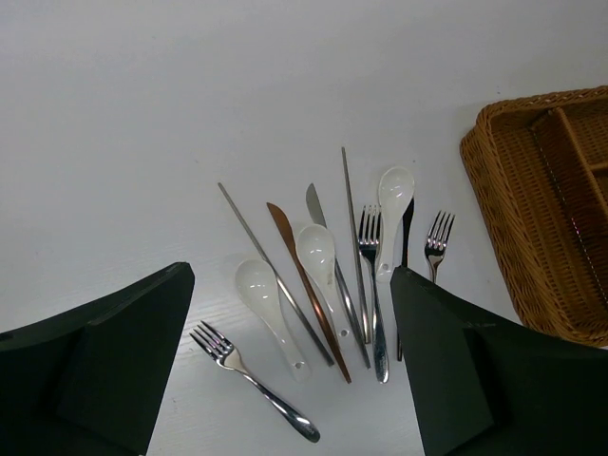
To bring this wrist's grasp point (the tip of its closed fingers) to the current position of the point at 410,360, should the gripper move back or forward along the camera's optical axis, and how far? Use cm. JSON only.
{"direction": "back", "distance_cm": 2.5}

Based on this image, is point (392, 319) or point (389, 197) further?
point (389, 197)

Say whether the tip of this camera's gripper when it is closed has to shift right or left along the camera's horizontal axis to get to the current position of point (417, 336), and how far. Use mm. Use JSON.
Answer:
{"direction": "right", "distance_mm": 42}

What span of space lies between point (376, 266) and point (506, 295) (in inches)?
6.56

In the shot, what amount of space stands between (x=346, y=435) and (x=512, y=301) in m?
0.250

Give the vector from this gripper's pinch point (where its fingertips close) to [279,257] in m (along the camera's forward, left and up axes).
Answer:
(0.260, 0.021, -0.012)

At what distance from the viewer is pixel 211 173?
16.64 inches

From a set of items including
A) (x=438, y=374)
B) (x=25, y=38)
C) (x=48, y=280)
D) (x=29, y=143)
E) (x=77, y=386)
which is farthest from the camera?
(x=25, y=38)

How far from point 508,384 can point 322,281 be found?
1.127 ft

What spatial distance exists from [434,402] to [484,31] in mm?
621

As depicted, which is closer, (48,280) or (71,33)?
(48,280)

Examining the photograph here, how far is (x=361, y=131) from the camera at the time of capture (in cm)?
47.2

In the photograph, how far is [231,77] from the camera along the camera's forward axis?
0.461 meters

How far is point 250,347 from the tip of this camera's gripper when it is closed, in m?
0.256

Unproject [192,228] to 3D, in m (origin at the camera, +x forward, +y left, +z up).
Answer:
(0.402, 0.120, 0.003)

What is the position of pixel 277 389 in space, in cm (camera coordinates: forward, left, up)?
(37.3, 2.6, -15.8)

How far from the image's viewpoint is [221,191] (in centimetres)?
41.8

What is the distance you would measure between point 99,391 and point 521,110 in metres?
0.515

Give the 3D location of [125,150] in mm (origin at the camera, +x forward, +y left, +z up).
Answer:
(413, 198, 90)

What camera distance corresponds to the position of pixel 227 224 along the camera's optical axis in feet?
1.346

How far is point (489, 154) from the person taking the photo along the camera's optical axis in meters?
0.421

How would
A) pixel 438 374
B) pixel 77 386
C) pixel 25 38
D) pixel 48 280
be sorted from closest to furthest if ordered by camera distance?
pixel 77 386 → pixel 438 374 → pixel 48 280 → pixel 25 38

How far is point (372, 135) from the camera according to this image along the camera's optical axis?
1.553 ft

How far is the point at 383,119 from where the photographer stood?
48.3cm

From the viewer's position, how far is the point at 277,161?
0.441 m

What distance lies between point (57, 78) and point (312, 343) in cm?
41.3
